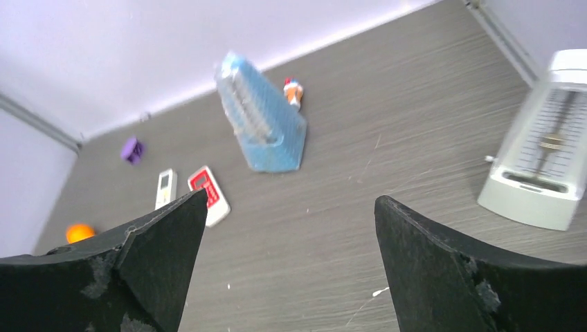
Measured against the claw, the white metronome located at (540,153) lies right.
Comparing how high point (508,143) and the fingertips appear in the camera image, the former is higher.
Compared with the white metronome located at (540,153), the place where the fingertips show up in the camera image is lower.
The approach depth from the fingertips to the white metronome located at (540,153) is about 0.116 m.
